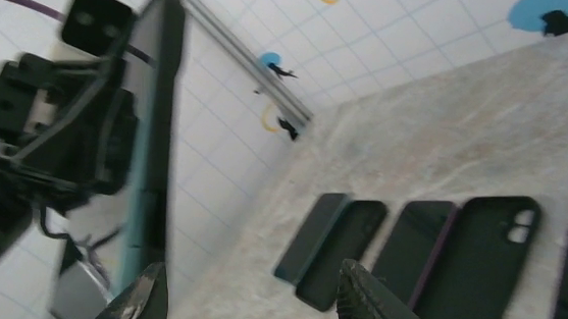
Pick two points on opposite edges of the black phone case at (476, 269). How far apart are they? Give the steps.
True size ≈ 7.0 cm
Endpoints: (439, 254), (515, 285)
Size in pixels = √((515 - 439)² + (285 - 254)²) = 82 px
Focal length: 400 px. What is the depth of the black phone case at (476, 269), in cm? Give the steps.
Depth = focal length · true size / size in pixels = 400 · 7.0 / 82 = 34.1 cm
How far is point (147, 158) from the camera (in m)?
0.126
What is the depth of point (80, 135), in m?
0.202
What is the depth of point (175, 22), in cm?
15.1
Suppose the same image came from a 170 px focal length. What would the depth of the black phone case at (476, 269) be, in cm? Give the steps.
Depth = focal length · true size / size in pixels = 170 · 7.0 / 82 = 14.5 cm
